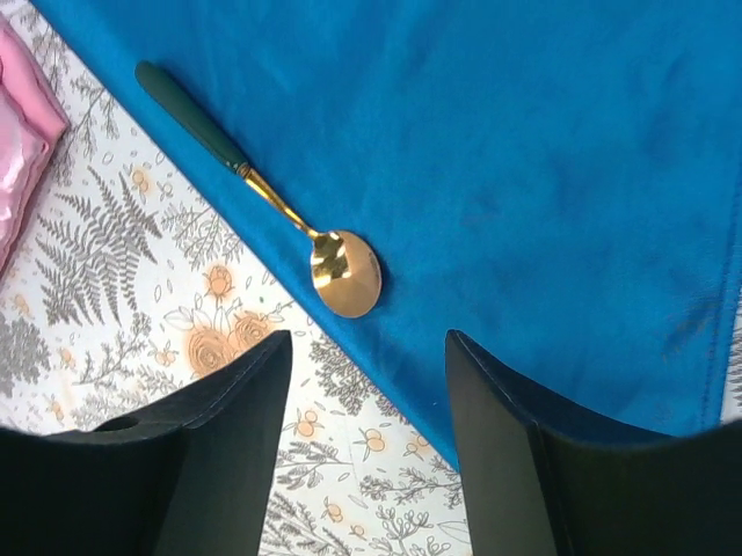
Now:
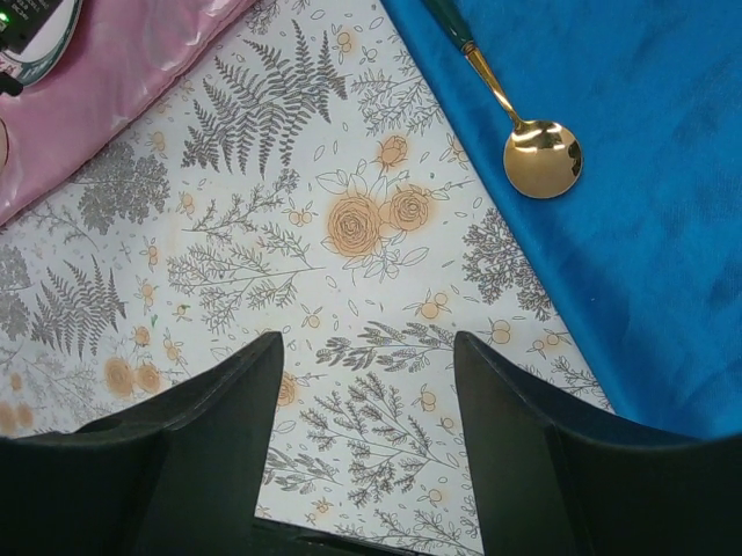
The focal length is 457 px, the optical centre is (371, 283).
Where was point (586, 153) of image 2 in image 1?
[384, 256]
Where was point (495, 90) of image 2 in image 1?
[281, 208]
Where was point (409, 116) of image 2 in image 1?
[221, 244]
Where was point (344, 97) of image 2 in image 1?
[160, 236]
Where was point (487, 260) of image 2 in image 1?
[338, 373]
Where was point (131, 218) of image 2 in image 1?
[27, 379]
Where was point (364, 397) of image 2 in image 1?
[279, 516]
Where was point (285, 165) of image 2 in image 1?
[134, 309]
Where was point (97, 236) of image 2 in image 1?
[6, 400]
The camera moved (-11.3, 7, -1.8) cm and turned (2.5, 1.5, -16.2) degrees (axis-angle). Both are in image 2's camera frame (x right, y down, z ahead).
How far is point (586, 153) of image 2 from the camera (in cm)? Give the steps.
Match in image 1: (384, 256)
Lens distortion: small
With the camera's turn undone = (384, 256) rotated by (-2.5, -1.5, 16.2) degrees = (376, 279)
Shift in x = 376 − 586 = -210 px
Pixels from centre = 376 − 371 = 5 px
Depth = (focal length × move right − pixels from centre × move ahead) / shift = (457 × (-11.3) − 5 × (-1.8)) / (-210) = (-5164.1 − (-9)) / (-210) = -5155.1 / (-210) = 24.5 cm
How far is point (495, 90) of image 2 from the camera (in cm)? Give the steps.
Match in image 1: (281, 208)
Lens distortion: small
With the camera's turn undone = (281, 208) rotated by (-2.5, -1.5, 16.2) degrees = (291, 204)
Shift in x = 291 − 495 = -204 px
Pixels from centre = 291 − 371 = -80 px
Depth = (focal length × move right − pixels from centre × move ahead) / shift = (457 × (-11.3) − (-80) × (-1.8)) / (-204) = (-5164.1 − 144) / (-204) = -5308.1 / (-204) = 26.0 cm
